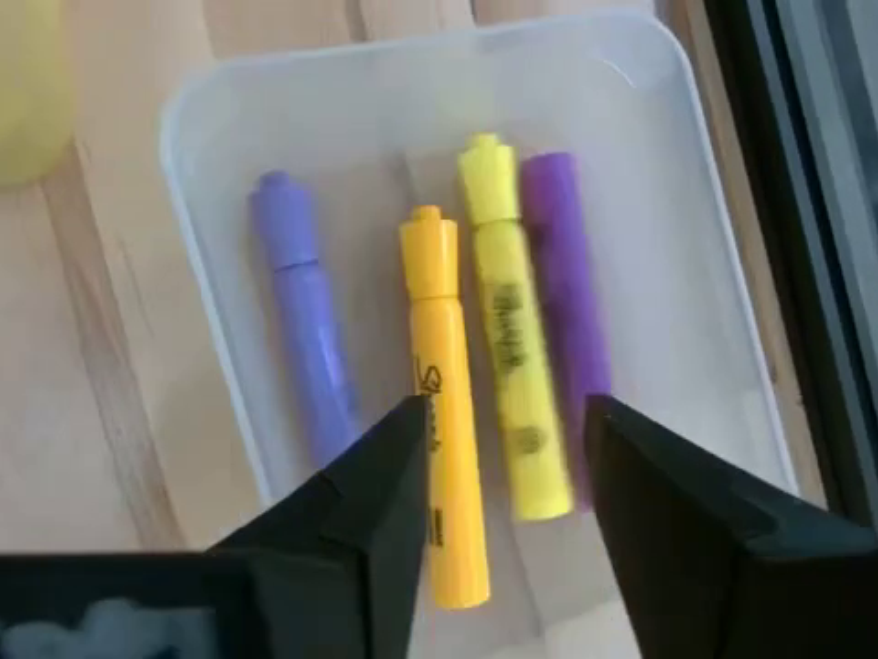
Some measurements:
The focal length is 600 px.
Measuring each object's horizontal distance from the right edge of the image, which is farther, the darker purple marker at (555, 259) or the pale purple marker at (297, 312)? The pale purple marker.
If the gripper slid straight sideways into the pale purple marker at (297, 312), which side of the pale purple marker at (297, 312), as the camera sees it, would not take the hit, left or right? Left.
